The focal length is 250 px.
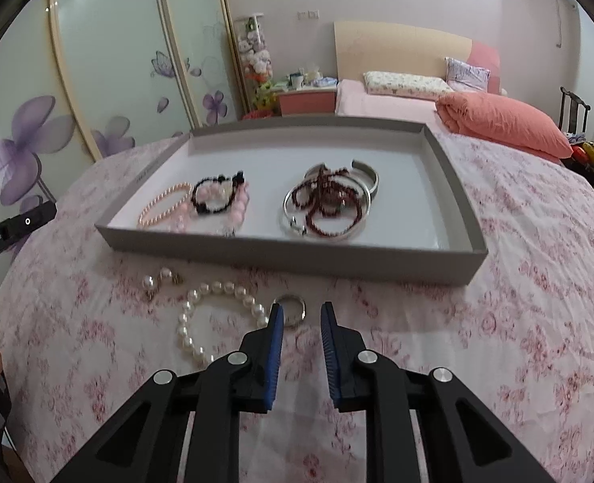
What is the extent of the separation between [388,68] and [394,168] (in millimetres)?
1991

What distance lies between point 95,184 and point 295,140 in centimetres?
40.6

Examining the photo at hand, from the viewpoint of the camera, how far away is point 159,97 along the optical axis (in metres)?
1.065

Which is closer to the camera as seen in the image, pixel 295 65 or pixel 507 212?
pixel 507 212

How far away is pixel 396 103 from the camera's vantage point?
1.259m

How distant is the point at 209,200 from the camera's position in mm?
229

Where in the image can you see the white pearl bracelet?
[207,321]

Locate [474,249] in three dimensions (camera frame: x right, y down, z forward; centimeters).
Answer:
(11.1, 0.4, 12.6)

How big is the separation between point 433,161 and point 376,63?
6.482ft

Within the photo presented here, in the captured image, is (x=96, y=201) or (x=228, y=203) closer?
(x=228, y=203)

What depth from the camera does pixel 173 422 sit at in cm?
4.7

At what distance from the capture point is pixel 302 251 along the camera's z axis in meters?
0.139

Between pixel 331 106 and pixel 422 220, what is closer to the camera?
pixel 422 220

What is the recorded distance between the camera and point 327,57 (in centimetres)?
165.0

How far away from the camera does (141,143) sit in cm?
101.7

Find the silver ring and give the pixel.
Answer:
(293,309)

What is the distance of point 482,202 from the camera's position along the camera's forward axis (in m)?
0.189

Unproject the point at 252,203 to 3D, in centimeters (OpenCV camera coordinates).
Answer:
(-4.0, -3.4, 21.9)

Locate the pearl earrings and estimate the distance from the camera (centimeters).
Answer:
[149, 281], 16.7 centimeters
